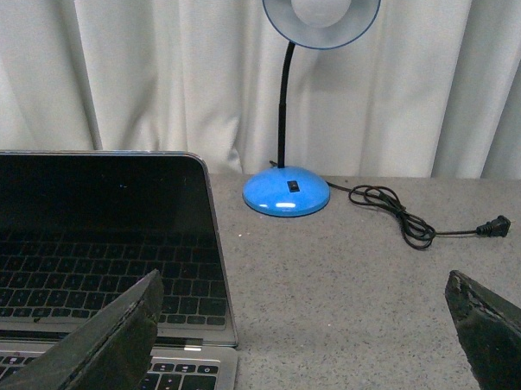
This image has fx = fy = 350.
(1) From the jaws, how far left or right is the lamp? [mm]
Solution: 39 right
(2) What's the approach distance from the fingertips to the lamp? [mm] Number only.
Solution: 320
